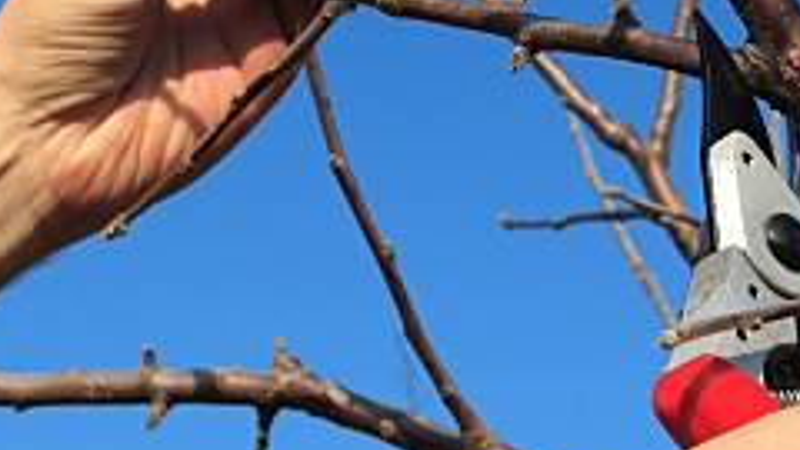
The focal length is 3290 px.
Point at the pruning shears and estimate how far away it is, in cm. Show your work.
Position in the image: (765, 278)
Endpoints: (701, 15), (785, 405)
Apparent span = sqrt((785 - 701)^2 + (405 - 15)^2) = 399 px
Physical span ≈ 9.7 cm
Depth = focal length * physical span / apparent span = 3290 * 9.7 / 399 = 80.0 cm
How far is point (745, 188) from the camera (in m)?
0.800
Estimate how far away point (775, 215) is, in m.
0.809
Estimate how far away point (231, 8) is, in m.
0.981
